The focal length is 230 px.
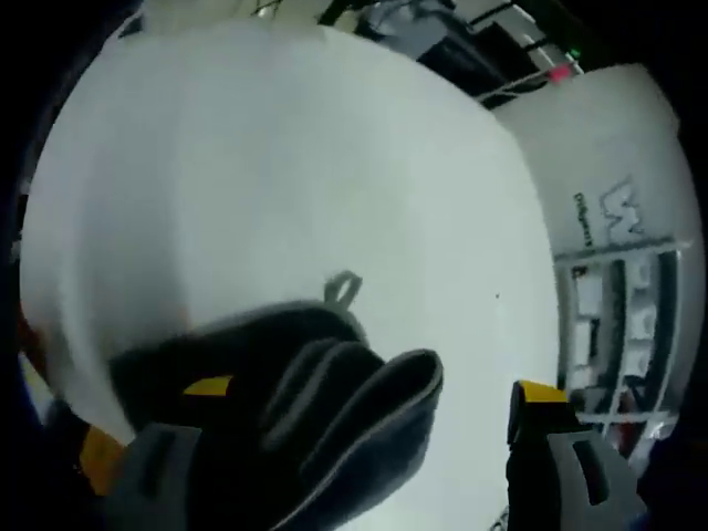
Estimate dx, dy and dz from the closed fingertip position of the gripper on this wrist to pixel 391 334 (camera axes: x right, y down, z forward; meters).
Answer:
(0.009, -0.002, 0.079)

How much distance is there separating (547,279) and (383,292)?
0.674 m

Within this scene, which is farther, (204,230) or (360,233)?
(360,233)

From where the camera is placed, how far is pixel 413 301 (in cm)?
22.6

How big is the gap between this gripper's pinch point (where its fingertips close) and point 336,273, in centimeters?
8.6

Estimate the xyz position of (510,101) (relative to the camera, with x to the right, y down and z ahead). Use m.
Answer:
(1.654, -2.027, 1.781)

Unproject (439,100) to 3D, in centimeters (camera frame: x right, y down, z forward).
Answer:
(13.5, -33.2, 33.9)

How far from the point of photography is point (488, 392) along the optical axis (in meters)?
0.308

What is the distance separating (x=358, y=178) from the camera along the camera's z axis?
206 millimetres

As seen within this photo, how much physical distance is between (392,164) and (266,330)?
204 mm

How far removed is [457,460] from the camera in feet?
0.838

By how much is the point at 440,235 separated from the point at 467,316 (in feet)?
0.362

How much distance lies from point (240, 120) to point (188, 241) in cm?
11.2

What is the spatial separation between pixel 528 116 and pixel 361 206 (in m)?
2.903

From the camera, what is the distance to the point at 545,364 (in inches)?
21.89

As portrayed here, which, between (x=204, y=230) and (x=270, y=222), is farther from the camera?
(x=270, y=222)

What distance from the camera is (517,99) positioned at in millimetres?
1706

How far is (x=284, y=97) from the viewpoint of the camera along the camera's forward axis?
0.168 meters

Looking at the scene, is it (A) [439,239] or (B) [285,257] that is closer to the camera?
(B) [285,257]

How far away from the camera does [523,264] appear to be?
17.43 inches

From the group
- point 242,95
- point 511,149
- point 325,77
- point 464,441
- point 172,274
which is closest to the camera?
point 172,274

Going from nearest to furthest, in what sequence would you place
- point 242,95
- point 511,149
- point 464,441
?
1. point 242,95
2. point 464,441
3. point 511,149

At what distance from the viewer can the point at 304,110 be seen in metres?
0.179

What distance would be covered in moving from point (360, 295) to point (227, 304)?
10.4 centimetres

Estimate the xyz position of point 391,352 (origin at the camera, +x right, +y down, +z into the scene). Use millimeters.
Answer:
(21, 70, 204)

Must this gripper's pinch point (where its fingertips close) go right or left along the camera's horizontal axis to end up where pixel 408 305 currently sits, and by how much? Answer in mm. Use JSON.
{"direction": "right", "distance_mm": 28}

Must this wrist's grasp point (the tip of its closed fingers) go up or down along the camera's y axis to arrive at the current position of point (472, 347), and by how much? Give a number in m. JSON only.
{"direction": "down", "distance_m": 0.043}
